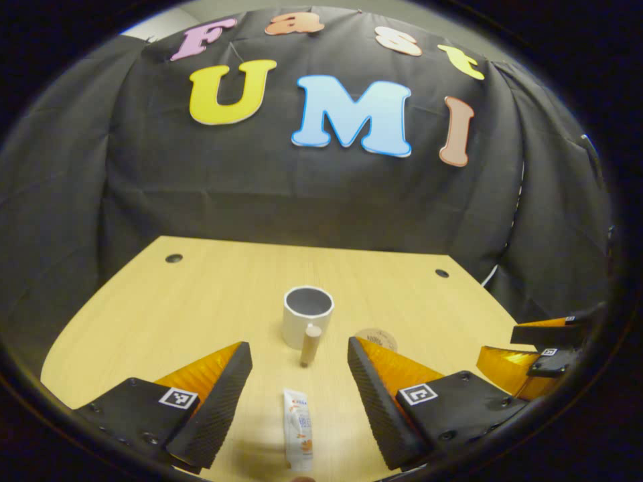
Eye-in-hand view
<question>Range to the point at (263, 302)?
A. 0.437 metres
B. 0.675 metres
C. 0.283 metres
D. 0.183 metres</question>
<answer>A.</answer>
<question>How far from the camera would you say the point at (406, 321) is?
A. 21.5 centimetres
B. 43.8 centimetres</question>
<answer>B.</answer>
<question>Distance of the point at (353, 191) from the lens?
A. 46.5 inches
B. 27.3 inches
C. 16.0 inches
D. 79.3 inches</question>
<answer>B.</answer>
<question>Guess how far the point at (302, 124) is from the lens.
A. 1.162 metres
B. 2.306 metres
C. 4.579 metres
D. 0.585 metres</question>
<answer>D.</answer>
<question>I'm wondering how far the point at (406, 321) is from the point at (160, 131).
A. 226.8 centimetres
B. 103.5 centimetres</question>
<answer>B.</answer>
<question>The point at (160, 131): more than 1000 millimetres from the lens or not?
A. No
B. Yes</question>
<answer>A.</answer>
